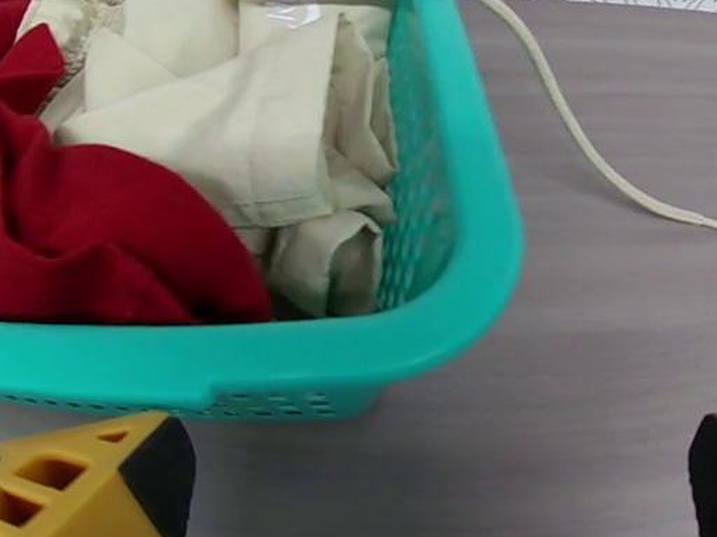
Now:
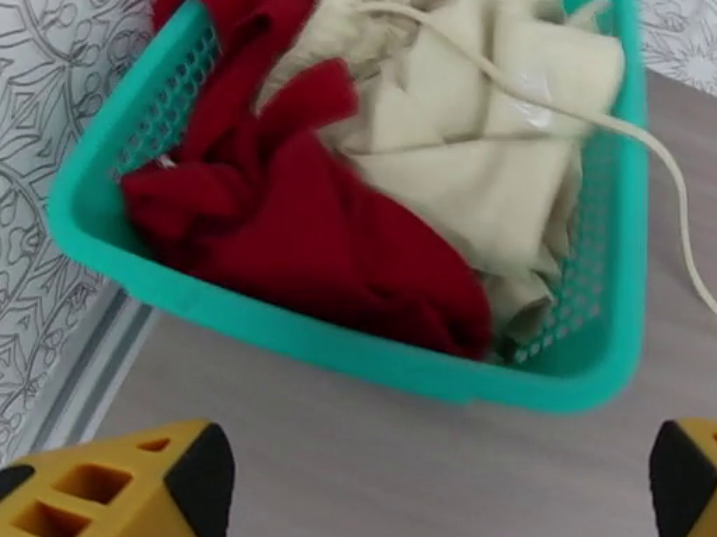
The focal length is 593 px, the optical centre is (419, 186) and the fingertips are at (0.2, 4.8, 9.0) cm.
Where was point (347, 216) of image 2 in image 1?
[12, 174]
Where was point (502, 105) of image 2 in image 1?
[252, 18]
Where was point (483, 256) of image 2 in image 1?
[247, 196]
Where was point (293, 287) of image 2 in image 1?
out of view
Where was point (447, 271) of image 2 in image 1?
[152, 203]
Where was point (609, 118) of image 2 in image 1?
out of view
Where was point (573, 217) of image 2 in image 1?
[385, 124]
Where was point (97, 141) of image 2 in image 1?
out of view
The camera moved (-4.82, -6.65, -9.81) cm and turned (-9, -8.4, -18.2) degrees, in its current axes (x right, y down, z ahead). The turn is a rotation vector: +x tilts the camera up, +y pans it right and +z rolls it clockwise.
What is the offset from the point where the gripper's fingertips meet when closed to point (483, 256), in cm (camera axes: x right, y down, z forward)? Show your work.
Match in image 1: (247, 196)
Lens distortion: small
Without the rotation = (247, 196) rotated by (9, 8.4, 18.2) degrees = (355, 65)
Parallax in y = 65 - 256 = -191 px
Pixels from centre = 65 - 186 = -121 px
Depth = (focal length * move down - pixels from centre * move ahead) / parallax = (593 * (-6.65) - (-121) * (-9.81)) / (-191) = (-3943.45 - 1187.01) / (-191) = -5130.46 / (-191) = 26.9 cm
Right of the camera = (x - centre x) * depth / focal length = (483 - 419) * 26.9 / 593 = 2.9 cm
Down from the camera = (y - centre y) * depth / focal length = (256 - 186) * 26.9 / 593 = 3.2 cm
Offset = (right, down, depth) - fingertips = (2.9, 3.2, 26.9) - (0.2, 4.8, 9.0) = (2.7, -1.6, 17.9) cm
Is that point where the fingertips would close? no
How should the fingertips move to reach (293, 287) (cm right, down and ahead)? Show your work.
Match in image 1: out of view, so can't triangulate
Depth by eye ~ 23.1 cm
Right of the camera = (x - centre x) * depth / focal length = (293 - 419) * 23.1 / 593 = -4.9 cm
Down from the camera = (y - centre y) * depth / focal length = (287 - 186) * 23.1 / 593 = 3.9 cm
Offset = (right, down, depth) - fingertips = (-4.9, 3.9, 23.1) - (0.2, 4.8, 9.0) = (-5.1, -0.9, 14.1) cm
Is that point where the fingertips would close? no
